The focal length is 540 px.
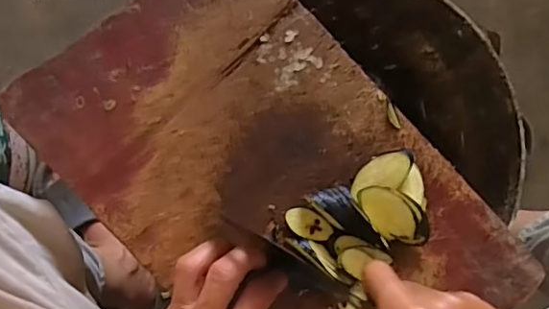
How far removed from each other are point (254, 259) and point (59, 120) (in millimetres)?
167

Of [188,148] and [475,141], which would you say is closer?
[188,148]

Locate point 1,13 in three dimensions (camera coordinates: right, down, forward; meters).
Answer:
(-0.362, -0.184, 0.743)

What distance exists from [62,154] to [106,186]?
0.036 meters

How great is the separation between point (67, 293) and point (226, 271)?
121 mm

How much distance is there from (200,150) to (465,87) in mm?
245

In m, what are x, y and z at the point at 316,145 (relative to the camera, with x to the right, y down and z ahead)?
(0.031, -0.006, 0.398)

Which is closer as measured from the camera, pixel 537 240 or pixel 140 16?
pixel 140 16

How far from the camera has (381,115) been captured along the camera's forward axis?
403 mm

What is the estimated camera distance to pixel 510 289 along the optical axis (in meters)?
0.396

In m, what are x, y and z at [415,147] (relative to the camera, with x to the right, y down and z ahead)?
(0.105, -0.005, 0.404)

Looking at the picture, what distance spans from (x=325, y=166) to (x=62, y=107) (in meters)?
0.189

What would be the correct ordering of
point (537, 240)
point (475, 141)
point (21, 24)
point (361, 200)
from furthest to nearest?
point (21, 24) > point (537, 240) > point (475, 141) > point (361, 200)

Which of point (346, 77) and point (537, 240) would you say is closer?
point (346, 77)

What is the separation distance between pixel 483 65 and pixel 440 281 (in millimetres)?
180

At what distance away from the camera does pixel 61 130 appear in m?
0.378

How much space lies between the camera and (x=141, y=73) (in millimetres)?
389

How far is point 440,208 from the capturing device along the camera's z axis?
0.402m

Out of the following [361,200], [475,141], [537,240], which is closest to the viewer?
[361,200]

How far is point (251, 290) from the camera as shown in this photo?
1.098 feet

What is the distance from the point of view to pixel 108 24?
39.0 centimetres

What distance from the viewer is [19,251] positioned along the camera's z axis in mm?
338

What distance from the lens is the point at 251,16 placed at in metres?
0.402
